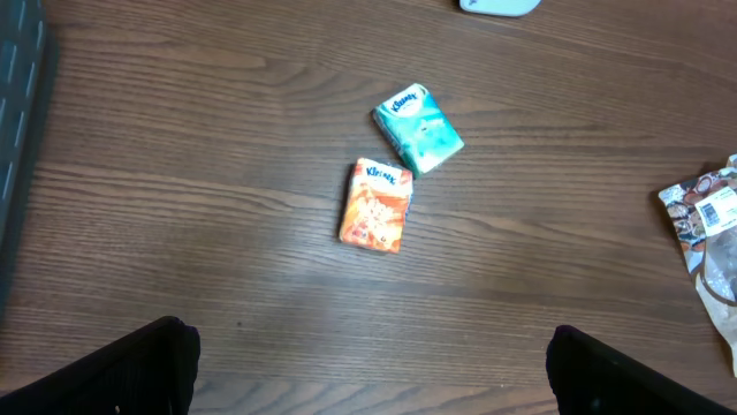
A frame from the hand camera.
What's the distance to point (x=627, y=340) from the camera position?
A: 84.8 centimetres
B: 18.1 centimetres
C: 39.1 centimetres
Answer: C: 39.1 centimetres
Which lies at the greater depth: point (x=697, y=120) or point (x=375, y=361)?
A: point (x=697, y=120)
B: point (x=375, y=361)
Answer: A: point (x=697, y=120)
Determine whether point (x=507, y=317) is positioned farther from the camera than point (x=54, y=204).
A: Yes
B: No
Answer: A: Yes
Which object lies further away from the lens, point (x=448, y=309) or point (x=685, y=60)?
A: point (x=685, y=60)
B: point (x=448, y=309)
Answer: A: point (x=685, y=60)
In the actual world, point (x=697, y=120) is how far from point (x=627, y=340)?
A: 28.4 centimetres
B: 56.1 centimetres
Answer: A: 28.4 centimetres
